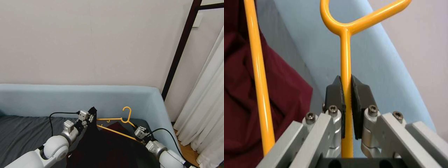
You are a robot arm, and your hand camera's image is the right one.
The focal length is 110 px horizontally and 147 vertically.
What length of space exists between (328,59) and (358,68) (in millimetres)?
155

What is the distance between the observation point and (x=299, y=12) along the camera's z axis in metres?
0.604

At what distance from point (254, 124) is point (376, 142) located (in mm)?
305

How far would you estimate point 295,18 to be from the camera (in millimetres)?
619

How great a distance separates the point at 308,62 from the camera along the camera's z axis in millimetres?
614

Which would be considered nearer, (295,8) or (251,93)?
(251,93)

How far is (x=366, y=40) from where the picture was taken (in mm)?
489

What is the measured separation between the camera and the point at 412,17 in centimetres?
50.1

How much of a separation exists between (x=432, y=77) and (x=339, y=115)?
0.602m

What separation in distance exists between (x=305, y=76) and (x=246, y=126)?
1.058ft

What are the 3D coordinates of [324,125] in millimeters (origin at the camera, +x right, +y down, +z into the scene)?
(-6, 19, 70)

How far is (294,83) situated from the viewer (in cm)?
36.5

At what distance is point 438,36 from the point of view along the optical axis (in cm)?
47.0

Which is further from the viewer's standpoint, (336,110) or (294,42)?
(294,42)

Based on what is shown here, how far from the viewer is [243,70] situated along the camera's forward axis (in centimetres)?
29.8

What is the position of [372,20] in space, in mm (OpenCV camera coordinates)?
(45, -56, 133)

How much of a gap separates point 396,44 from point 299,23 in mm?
503

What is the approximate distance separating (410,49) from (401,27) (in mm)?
87

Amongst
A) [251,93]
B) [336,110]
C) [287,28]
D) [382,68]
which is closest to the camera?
[336,110]

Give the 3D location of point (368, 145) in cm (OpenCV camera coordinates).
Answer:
(2.6, 3.6, 8.9)

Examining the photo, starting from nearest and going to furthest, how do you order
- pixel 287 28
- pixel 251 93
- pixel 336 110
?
pixel 336 110 < pixel 251 93 < pixel 287 28

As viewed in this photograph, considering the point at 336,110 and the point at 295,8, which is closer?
the point at 336,110

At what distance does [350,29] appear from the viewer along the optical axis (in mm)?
131
